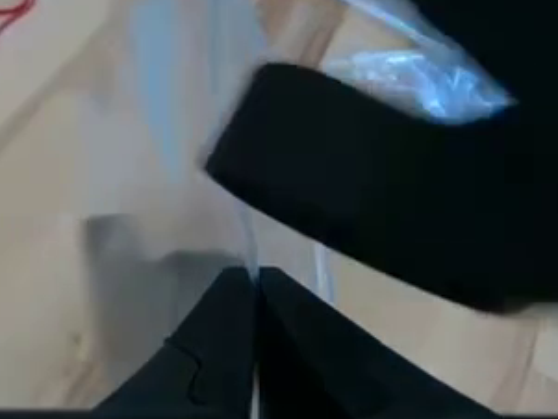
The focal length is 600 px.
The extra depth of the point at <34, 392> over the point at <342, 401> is 7.4 inches.
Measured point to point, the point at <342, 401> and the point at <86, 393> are 8.9 inches apart.
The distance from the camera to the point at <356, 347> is 3.0 inches.
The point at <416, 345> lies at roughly 13.2 inches from the camera.
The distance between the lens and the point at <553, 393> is 13.9 inches.
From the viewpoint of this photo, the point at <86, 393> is 10.2 inches away.
